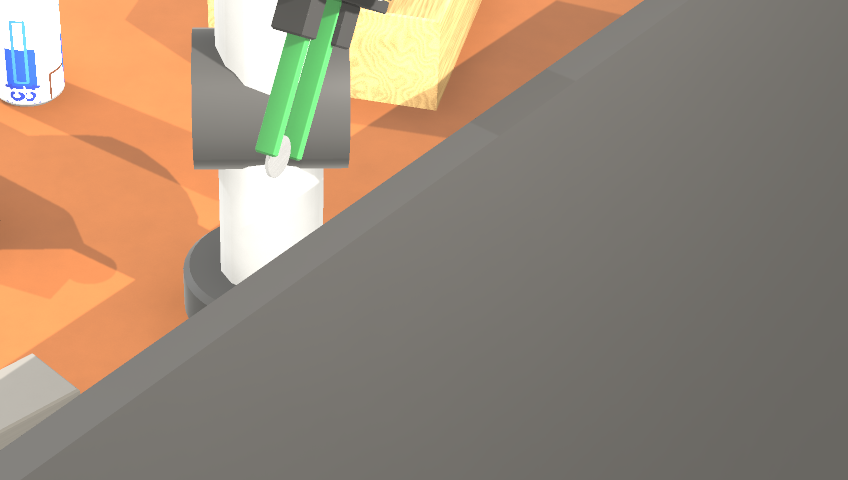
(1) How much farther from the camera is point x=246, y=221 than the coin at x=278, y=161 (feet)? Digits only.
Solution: 1.2
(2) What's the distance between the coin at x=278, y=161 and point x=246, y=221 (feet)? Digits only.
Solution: 1.2
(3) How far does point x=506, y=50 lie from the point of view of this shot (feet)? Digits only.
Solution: 5.3
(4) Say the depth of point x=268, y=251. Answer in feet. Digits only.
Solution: 4.2
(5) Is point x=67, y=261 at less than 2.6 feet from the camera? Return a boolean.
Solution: false
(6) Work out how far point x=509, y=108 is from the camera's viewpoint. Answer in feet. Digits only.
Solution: 3.6
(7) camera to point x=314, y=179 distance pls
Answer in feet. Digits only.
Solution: 4.2
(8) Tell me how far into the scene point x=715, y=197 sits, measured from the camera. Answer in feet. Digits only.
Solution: 4.5
